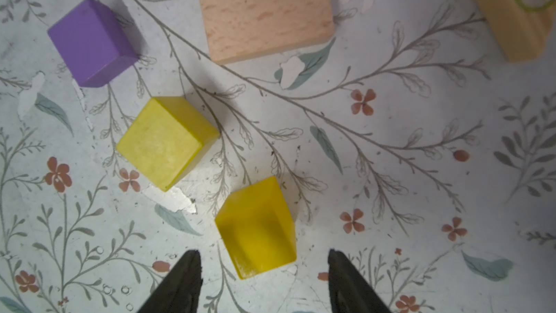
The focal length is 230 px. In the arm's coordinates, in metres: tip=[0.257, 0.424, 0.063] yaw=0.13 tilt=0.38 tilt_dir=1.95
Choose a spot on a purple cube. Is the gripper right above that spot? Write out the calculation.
Purple cube: at (88, 37)
Spot straight below the gripper: (264, 249)
Error right in the picture ≈ -0.087 m
Error up in the picture ≈ 0.092 m
Picture right, in the arm's axes = (cos(yaw), sin(yaw)) = (cos(0.13), sin(0.13)) = (0.992, 0.130)
Picture up, in the arm's axes = (-sin(yaw), cos(yaw)) = (-0.130, 0.992)
Move = error right × picture right + error up × picture up = -0.087 × (0.992, 0.130) + 0.092 × (-0.130, 0.992) = (-0.098, 0.080) m
Goal = tip + move = (0.257, 0.424) + (-0.098, 0.080) = (0.159, 0.504) m
Length of the move = √((-0.098)² + 0.080²) = 0.127 m
Lined up (within 0.02 m)? 0.127 ≥ 0.02, so no
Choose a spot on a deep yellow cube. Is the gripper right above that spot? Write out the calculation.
Deep yellow cube: at (168, 137)
Spot straight below the gripper: (264, 249)
Error right in the picture ≈ -0.042 m
Error up in the picture ≈ 0.048 m
Picture right, in the arm's axes = (cos(yaw), sin(yaw)) = (cos(0.13), sin(0.13)) = (0.992, 0.130)
Picture up, in the arm's axes = (-sin(yaw), cos(yaw)) = (-0.130, 0.992)
Move = error right × picture right + error up × picture up = -0.042 × (0.992, 0.130) + 0.048 × (-0.130, 0.992) = (-0.048, 0.042) m
Goal = tip + move = (0.257, 0.424) + (-0.048, 0.042) = (0.209, 0.466) m
Length of the move = √((-0.048)² + 0.042²) = 0.064 m
Lined up (within 0.02 m)? 0.064 ≥ 0.02, so no
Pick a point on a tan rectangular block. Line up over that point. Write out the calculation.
Tan rectangular block: at (272, 15)
Spot straight below the gripper: (264, 249)
Error right in the picture ≈ 0.003 m
Error up in the picture ≈ 0.099 m
Picture right, in the arm's axes = (cos(yaw), sin(yaw)) = (cos(0.13), sin(0.13)) = (0.992, 0.130)
Picture up, in the arm's axes = (-sin(yaw), cos(yaw)) = (-0.130, 0.992)
Move = error right × picture right + error up × picture up = 0.003 × (0.992, 0.130) + 0.099 × (-0.130, 0.992) = (-0.010, 0.099) m
Goal = tip + move = (0.257, 0.424) + (-0.010, 0.099) = (0.247, 0.523) m
Length of the move = √((-0.010)² + 0.099²) = 0.100 m
Lined up before moving (within 0.02 m)? 0.100 ≥ 0.02, so no
